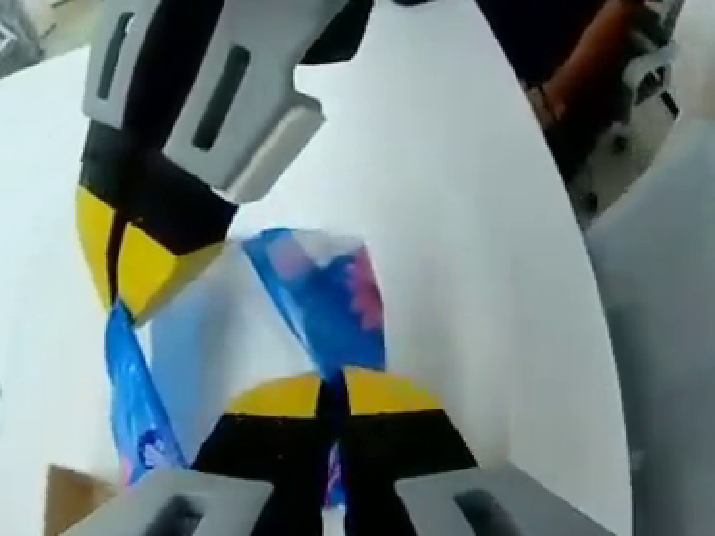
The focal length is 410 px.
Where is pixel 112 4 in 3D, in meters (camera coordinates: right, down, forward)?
(-0.073, -0.075, 0.085)

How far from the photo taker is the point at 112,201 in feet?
0.337

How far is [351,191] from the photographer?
37.8cm

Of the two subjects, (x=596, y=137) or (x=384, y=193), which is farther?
(x=596, y=137)

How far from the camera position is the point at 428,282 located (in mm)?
329

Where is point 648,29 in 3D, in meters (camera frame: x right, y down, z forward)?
(0.823, -0.592, 0.759)

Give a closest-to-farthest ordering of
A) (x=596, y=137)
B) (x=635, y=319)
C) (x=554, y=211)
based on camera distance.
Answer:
1. (x=635, y=319)
2. (x=554, y=211)
3. (x=596, y=137)

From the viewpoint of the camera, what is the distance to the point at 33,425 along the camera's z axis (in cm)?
28.1

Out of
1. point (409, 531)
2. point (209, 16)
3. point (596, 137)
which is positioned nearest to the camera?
point (409, 531)

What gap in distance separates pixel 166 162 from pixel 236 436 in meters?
0.071

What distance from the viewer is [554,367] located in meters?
0.283

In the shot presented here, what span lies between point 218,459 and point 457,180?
34.9cm

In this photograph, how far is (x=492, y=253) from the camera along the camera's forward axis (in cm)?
33.5

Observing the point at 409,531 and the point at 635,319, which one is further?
the point at 635,319

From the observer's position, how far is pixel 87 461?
268 millimetres

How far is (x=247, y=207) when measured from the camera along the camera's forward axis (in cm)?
38.0

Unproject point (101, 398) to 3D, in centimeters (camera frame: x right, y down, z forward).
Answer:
(-22.0, 12.7, 29.6)

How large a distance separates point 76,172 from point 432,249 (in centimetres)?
45.5

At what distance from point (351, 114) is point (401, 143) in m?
0.072

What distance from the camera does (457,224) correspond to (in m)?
0.351

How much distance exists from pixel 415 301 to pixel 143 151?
25.4 cm

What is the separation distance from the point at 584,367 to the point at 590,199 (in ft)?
3.694
